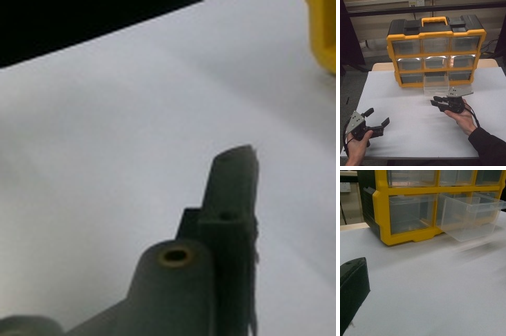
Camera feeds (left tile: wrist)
Give an estimate of the distance between point (166, 44) and point (36, 143). Use cm. No need to be exact.
Close to 15 centimeters.
What's the camera depth reading for point (36, 143) in cm? No need to be exact.
I'd say 33 centimeters.
How far apart, point to point, are point (272, 291) and point (86, 228) in cm? No need to be exact.
That's roughly 11 centimeters.
